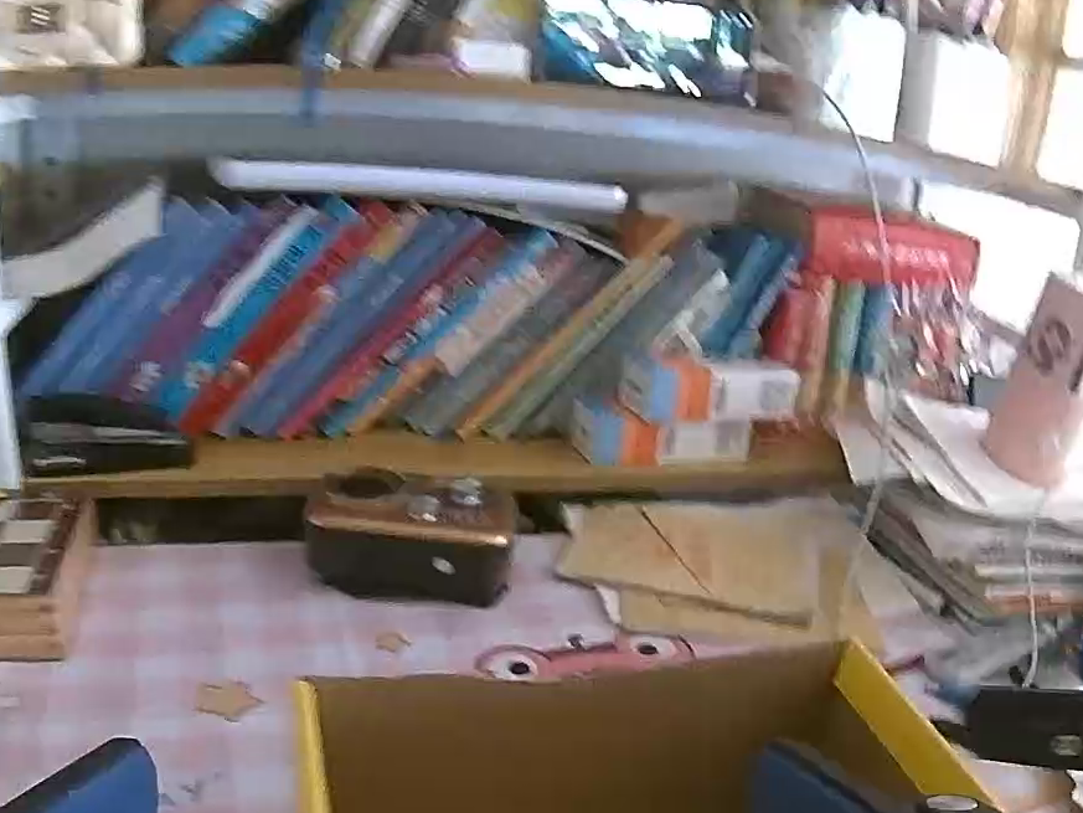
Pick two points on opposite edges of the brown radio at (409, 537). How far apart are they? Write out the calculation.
Real span ≈ 13.1 cm
Endpoints: (304, 529), (514, 546)
Span in pixels = √((514 − 304)² + (546 − 529)²) = 211 px
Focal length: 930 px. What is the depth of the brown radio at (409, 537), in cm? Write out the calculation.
Depth = focal length × real span ÷ span in pixels = 930 × 13.1 ÷ 211 = 57.7 cm
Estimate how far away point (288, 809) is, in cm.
41.8
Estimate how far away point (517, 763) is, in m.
0.356
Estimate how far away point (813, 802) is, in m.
0.113
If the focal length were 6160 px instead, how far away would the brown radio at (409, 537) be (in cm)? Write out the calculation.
Depth = focal length × real span ÷ span in pixels = 6160 × 13.1 ÷ 211 = 382.4 cm
